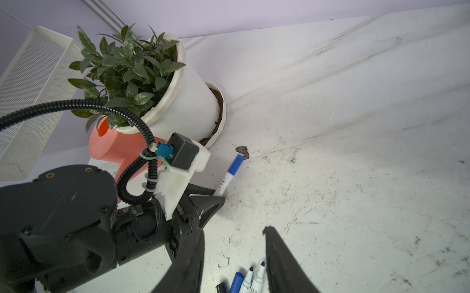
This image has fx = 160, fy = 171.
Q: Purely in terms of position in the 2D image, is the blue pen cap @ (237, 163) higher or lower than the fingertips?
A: In the 2D image, the blue pen cap @ (237, 163) appears higher than the fingertips.
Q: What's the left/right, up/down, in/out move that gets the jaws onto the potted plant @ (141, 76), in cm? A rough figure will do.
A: Shift 12 cm to the left, 6 cm up and 16 cm forward.
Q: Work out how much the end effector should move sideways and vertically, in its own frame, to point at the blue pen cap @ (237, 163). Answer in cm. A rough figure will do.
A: In the gripper's frame, pointing the fingers straight at the blue pen cap @ (237, 163) calls for a shift of 1 cm to the right and 7 cm down.
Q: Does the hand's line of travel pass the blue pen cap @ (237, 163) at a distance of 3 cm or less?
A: nope
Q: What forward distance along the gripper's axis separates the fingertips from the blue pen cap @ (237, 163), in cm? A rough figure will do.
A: I'd say 18 cm.
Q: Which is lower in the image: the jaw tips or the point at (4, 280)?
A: The point at (4, 280) is lower in the image.
